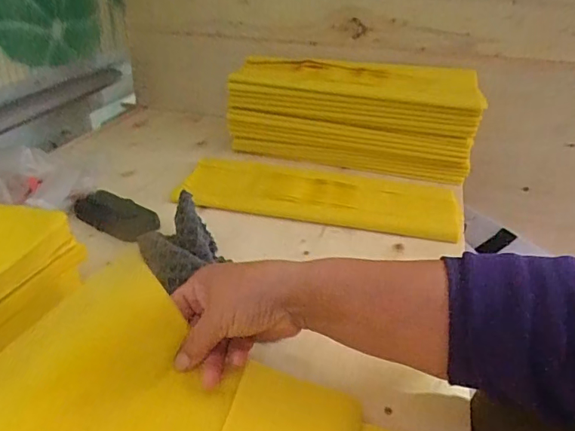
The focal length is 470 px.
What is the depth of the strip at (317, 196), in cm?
62.4
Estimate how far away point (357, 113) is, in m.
0.660
